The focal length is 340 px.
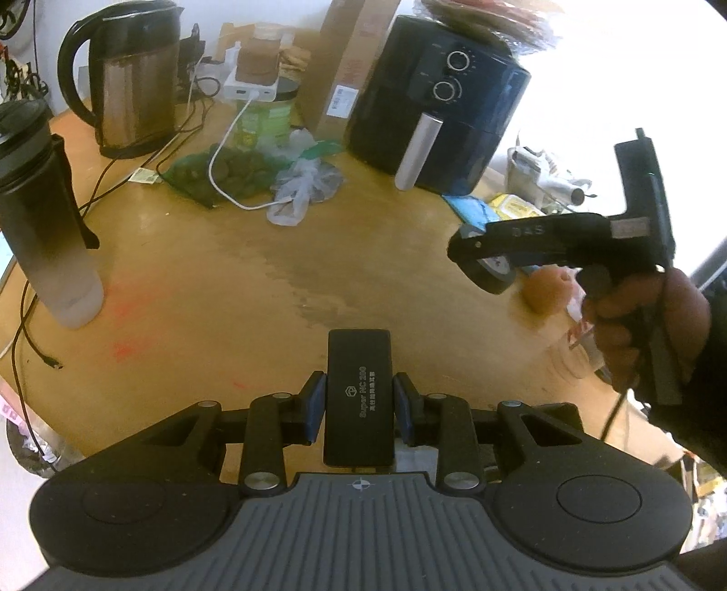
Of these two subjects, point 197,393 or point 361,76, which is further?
point 361,76

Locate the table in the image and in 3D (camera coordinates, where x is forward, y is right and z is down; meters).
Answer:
[191,273], at (0.344, -0.189, -0.034)

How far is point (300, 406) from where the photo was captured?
10.4 cm

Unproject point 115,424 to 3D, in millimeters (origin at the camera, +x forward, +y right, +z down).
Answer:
(229, -220, 108)

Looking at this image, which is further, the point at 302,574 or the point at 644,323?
the point at 644,323

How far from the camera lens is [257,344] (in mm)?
321

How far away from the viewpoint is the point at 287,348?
329mm

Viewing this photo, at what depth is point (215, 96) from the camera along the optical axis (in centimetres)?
59.5

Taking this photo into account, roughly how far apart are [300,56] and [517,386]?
2.635ft

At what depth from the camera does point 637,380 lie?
0.172 m

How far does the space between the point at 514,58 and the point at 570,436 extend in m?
0.557

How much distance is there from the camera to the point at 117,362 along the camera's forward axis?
0.261 m

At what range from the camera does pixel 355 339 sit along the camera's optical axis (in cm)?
14.5

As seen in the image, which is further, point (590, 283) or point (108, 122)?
point (108, 122)

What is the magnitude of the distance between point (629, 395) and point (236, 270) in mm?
654

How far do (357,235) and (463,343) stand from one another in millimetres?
200

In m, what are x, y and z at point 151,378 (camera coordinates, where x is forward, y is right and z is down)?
(0.266, -0.195, 0.069)

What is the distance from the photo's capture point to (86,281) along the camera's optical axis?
0.834 ft
